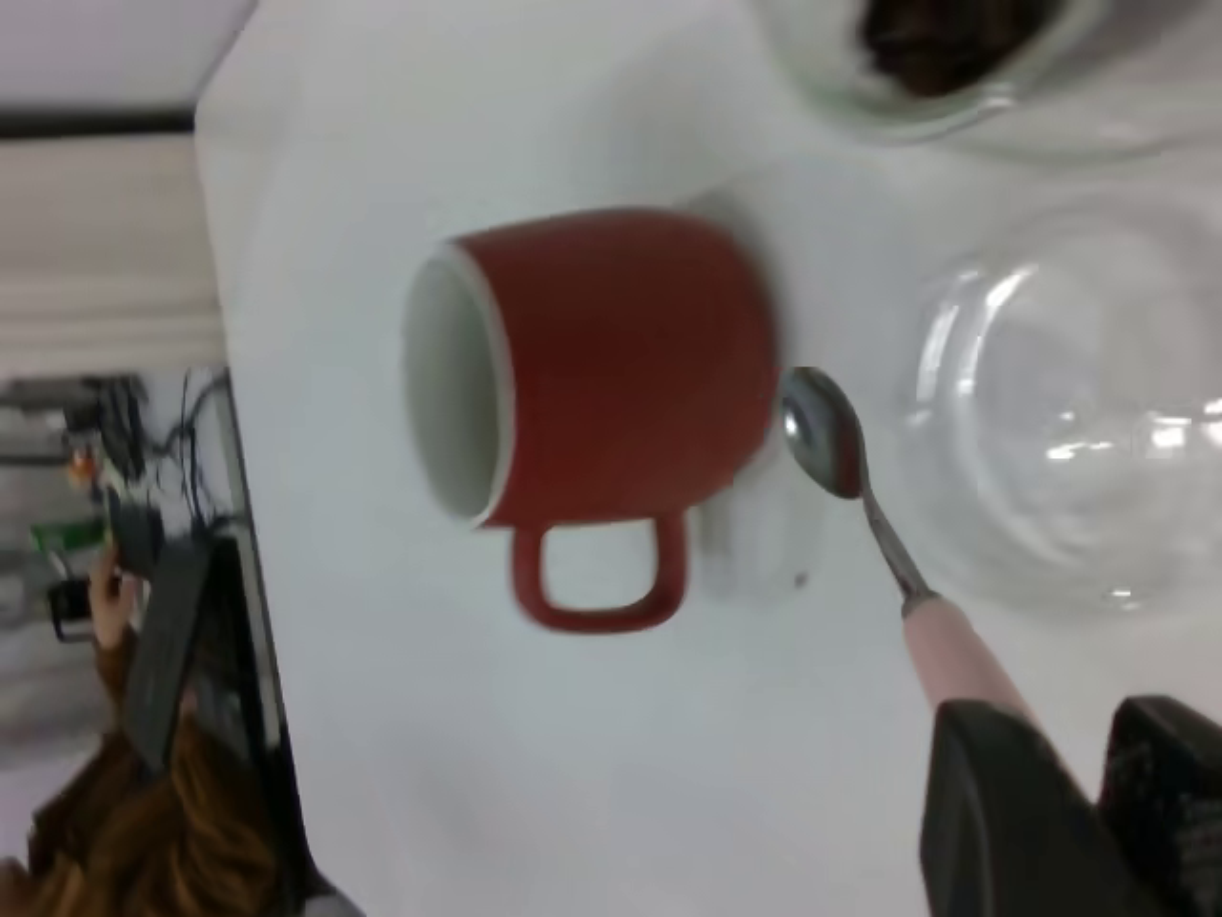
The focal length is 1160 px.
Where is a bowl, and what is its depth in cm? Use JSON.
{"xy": [1079, 411], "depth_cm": 25.4}
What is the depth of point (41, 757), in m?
2.813
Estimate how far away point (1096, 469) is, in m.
0.252
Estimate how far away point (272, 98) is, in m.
0.727
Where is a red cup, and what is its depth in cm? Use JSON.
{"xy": [594, 390], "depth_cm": 29.9}
